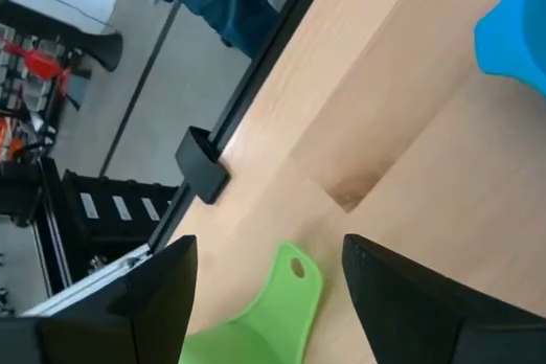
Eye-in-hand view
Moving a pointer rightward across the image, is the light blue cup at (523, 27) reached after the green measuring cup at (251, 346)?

Yes

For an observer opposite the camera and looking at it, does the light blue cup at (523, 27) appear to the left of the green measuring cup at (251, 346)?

Yes

